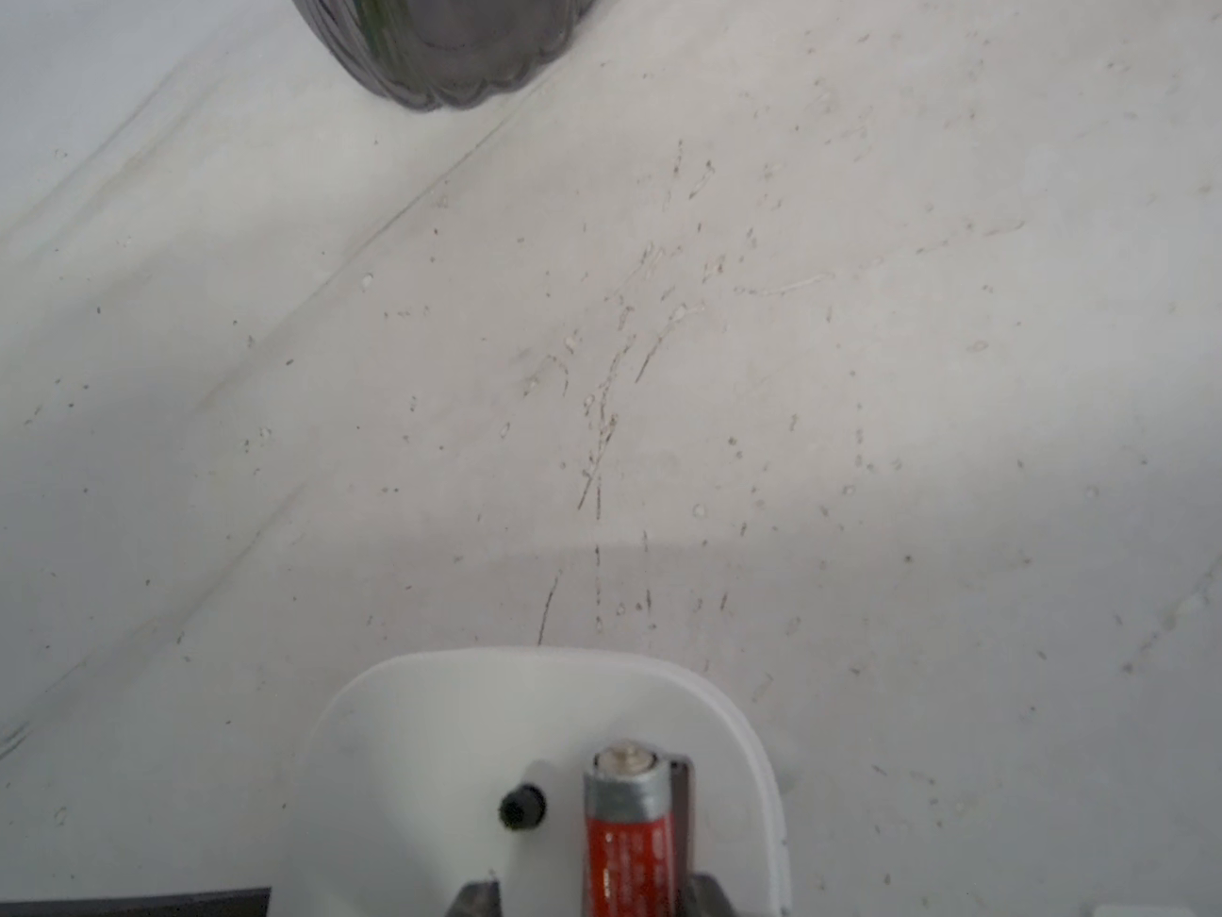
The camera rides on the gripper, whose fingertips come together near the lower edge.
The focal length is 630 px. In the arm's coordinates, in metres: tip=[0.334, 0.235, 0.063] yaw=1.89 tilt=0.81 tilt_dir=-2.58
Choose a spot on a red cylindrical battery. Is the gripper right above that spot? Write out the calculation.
Red cylindrical battery: pixel (629, 774)
Going straight down, the gripper lands at: (587, 913)
Gap right in the image ≈ 0.008 m
Gap up in the image ≈ 0.019 m
Image right, in the arm's axes = (cos(yaw), sin(yaw)) = (cos(1.89), sin(1.89)) = (-0.314, 0.949)
Image up, in the arm's axes = (-sin(yaw), cos(yaw)) = (-0.949, -0.314)
Move = gap right * image right + gap up * image up = 0.008 * (-0.314, 0.949) + 0.019 * (-0.949, -0.314) = (-0.021, 0.002) m
New position = tip + move = (0.334, 0.235) + (-0.021, 0.002) = (0.313, 0.237) m
Length of the move = sqrt((-0.021)^2 + 0.002^2) = 0.021 m
Lined up (within 0.02 m)? 0.021 >= 0.02, so no
